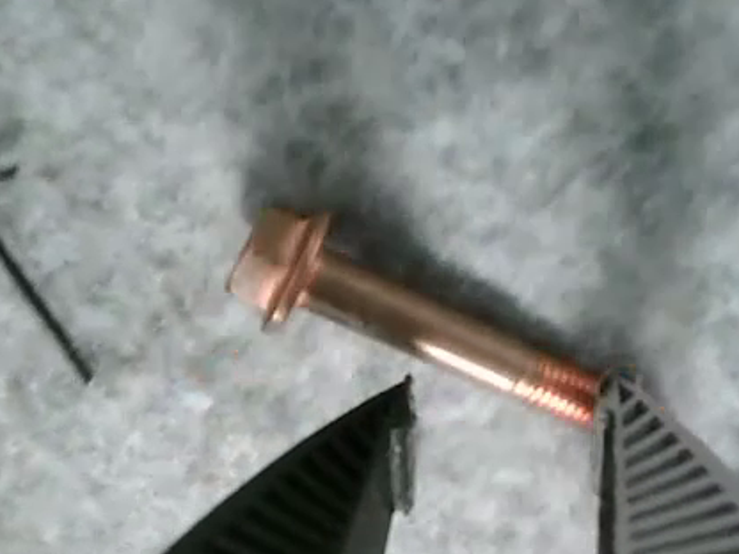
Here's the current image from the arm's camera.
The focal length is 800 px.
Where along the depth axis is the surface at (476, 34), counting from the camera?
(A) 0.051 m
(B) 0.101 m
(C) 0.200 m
(B)
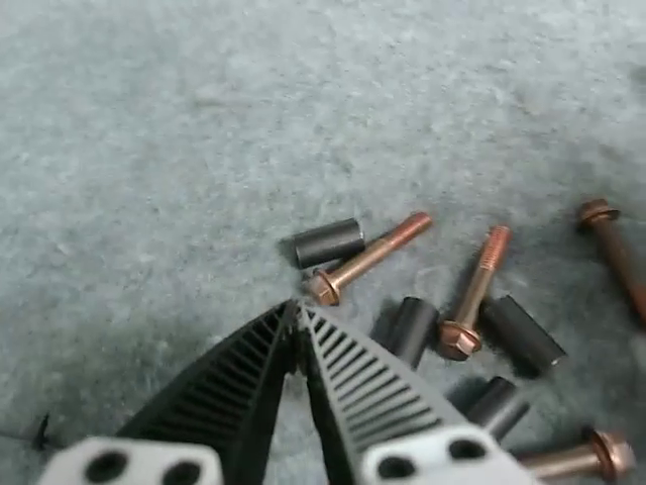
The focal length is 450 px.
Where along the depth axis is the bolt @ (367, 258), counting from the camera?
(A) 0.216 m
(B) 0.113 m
(A)
